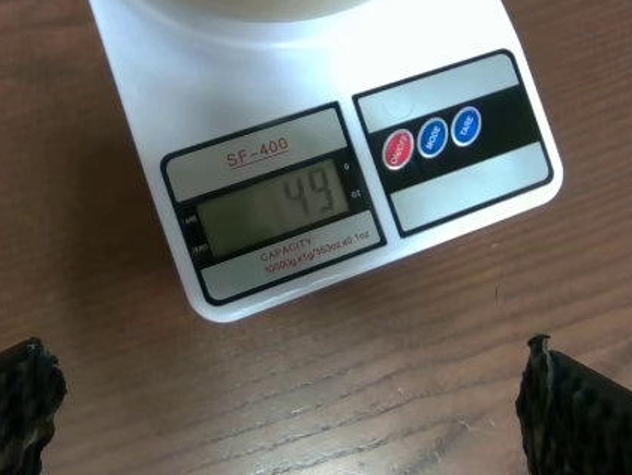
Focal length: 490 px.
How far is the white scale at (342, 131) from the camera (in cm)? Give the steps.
Real size ≈ 14.7 cm
Edge pixels: (134, 139), (505, 11)
Size in pixels = sqrt((505 - 134)^2 + (139 - 11)^2) = 392 px
Depth = focal length * real size / size in pixels = 490 * 14.7 / 392 = 18.4 cm
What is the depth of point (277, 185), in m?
0.171
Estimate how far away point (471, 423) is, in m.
0.182
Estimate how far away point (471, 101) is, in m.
0.182
